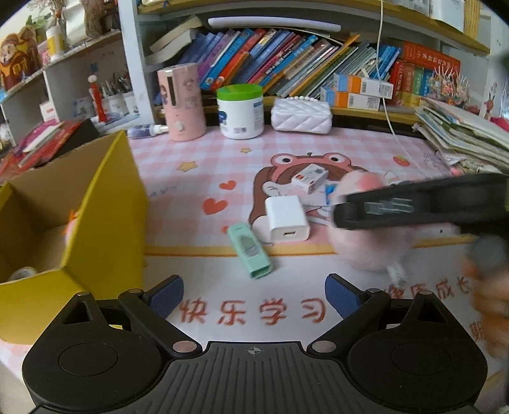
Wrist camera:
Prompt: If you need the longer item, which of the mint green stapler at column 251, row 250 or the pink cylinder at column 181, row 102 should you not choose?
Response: the mint green stapler

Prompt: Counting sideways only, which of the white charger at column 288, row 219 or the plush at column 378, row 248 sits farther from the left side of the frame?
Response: the plush

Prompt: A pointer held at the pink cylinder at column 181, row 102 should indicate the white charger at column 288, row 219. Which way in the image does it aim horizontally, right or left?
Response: right

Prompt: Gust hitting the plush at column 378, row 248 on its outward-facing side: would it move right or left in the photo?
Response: left

